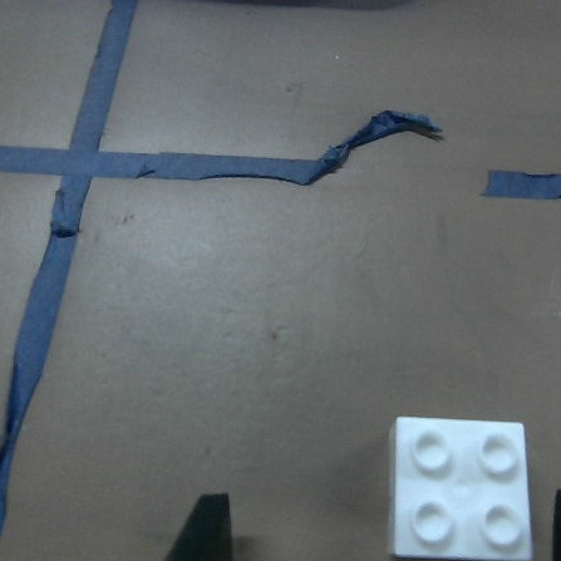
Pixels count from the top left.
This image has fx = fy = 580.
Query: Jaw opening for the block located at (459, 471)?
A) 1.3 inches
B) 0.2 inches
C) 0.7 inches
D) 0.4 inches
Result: A)
